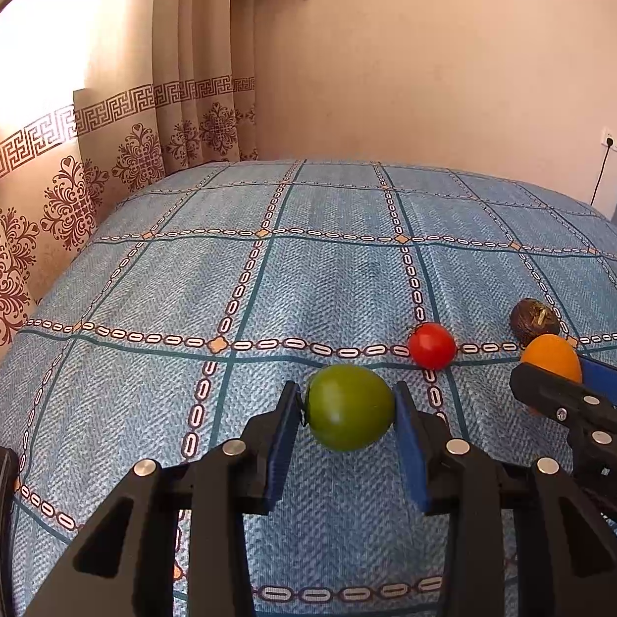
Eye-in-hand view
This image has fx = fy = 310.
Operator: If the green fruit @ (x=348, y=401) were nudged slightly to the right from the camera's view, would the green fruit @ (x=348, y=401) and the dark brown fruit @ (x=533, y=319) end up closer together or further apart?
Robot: Closer together
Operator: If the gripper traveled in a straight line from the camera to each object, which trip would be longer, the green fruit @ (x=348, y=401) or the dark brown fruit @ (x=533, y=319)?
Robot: The dark brown fruit
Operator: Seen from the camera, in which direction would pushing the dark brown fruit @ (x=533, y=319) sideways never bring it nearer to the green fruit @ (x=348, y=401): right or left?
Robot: Right
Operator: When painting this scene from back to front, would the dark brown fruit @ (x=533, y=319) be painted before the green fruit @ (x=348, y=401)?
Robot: Yes
